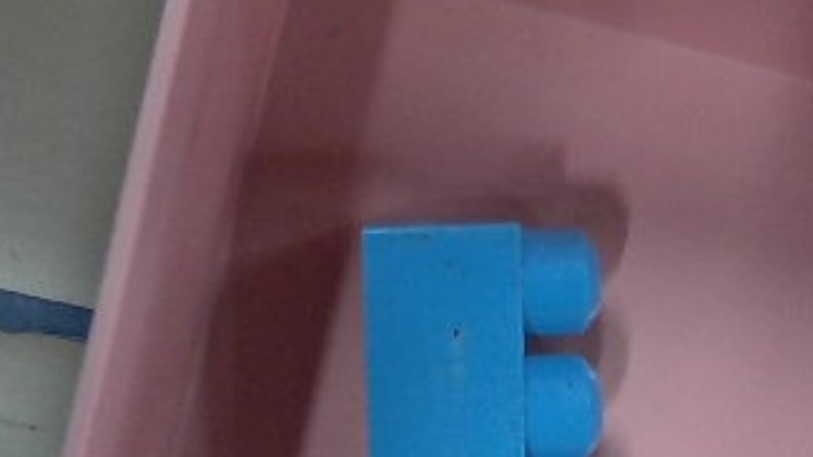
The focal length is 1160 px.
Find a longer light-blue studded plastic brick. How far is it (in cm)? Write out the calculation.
Position in the image: (467, 408)
Endpoints: (370, 426), (601, 419)
Size in pixels = sqrt((601 - 370)**2 + (426 - 419)**2) = 231 px
Physical size ~ 5.8 cm
Depth = focal length * physical size / size in pixels = 1160 * 5.8 / 231 = 29.1 cm
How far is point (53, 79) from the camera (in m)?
0.311
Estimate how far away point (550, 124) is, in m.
0.326
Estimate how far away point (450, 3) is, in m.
0.320
